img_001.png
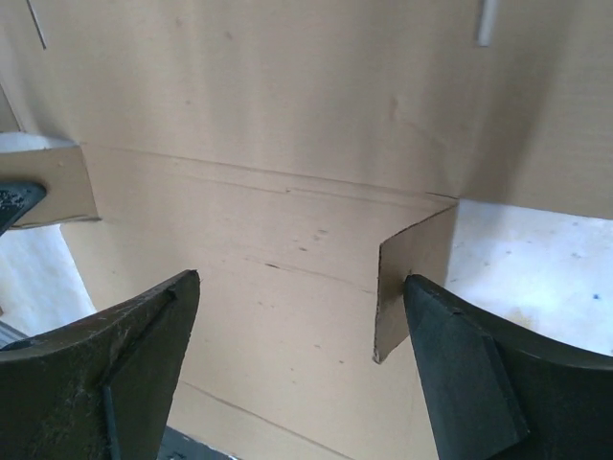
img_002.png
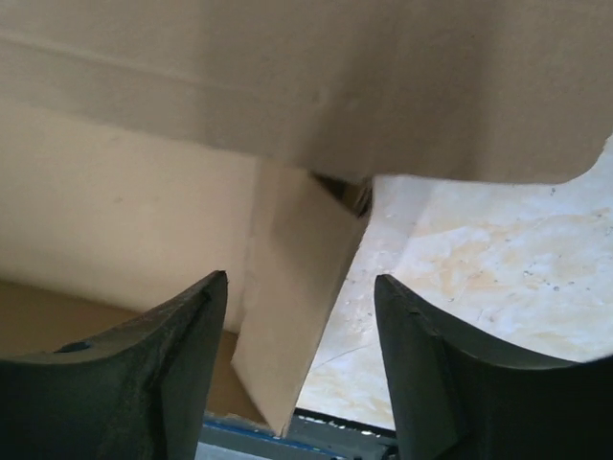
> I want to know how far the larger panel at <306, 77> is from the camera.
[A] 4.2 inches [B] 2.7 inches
A
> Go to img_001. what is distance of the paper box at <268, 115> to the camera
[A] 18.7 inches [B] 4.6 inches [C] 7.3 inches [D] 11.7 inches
C
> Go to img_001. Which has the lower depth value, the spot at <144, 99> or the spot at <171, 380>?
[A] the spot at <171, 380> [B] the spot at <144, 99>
A
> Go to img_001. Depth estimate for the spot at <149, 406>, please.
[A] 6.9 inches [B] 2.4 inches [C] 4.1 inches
C
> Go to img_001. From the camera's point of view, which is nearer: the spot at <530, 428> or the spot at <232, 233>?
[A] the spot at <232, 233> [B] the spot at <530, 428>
B
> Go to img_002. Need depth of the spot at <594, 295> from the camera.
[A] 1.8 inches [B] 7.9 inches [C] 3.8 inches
B
